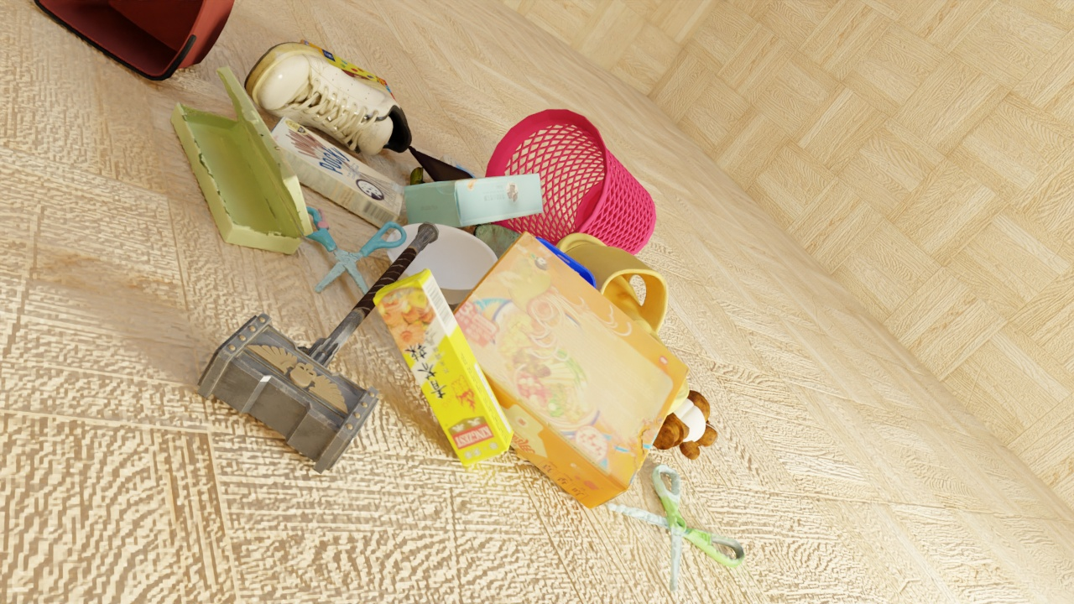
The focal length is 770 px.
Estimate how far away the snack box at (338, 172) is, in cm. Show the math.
Opposite edges: (271, 135), (405, 214)
Real size across the line of sight ≈ 16.2 cm
Size in the image = √((405 - 271)² + (214 - 135)²) = 156 px
Distance from the camera = focal length · real size / size in the image = 770 · 16.2 / 156 = 80.0 cm
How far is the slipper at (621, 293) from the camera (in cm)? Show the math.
Opposite edges: (571, 233), (687, 397)
Real size across the line of sight ≈ 21.5 cm
Size in the image = √((687 - 571)² + (397 - 233)²) = 201 px
Distance from the camera = focal length · real size / size in the image = 770 · 21.5 / 201 = 82.4 cm
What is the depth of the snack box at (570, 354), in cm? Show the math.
Opposite edges: (458, 307), (644, 461)
Real size across the line of sight ≈ 20.7 cm
Size in the image = √((644 - 458)² + (461 - 307)²) = 241 px
Distance from the camera = focal length · real size / size in the image = 770 · 20.7 / 241 = 66.1 cm
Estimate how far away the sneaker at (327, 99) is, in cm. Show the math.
Opposite edges: (252, 67), (411, 139)
Real size across the line of sight ≈ 19.9 cm
Size in the image = √((411 - 252)² + (139 - 67)²) = 175 px
Distance from the camera = focal length · real size / size in the image = 770 · 19.9 / 175 = 87.6 cm
